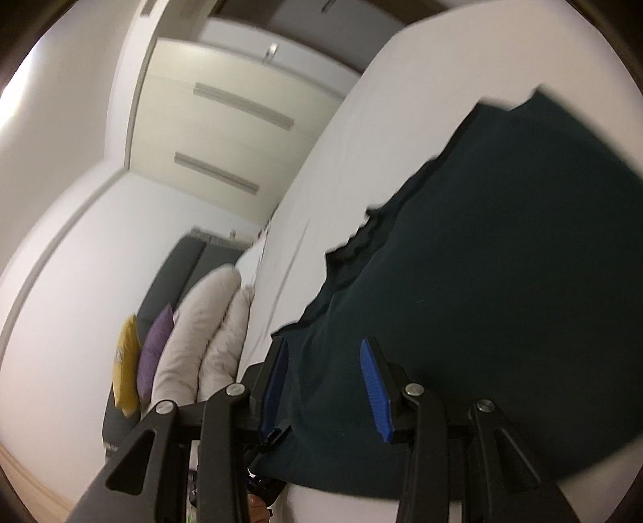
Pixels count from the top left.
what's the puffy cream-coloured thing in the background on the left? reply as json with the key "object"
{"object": "pillow"}
Quick one: depth of the purple cushion located at (155, 354)?
830 mm
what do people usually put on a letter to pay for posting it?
a postage stamp
The yellow cushion located at (127, 362) — depth?
771 mm
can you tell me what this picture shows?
a tilted, wide-angle view of a room with two black grippers in front of a dark cloth on a white surface, with cushions and a pale cabinet in the background.
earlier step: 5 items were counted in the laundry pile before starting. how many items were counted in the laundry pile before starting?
5 items were counted.
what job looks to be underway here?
it looks like a piece of dark fabric is being handled, maybe to fold or straighten it.
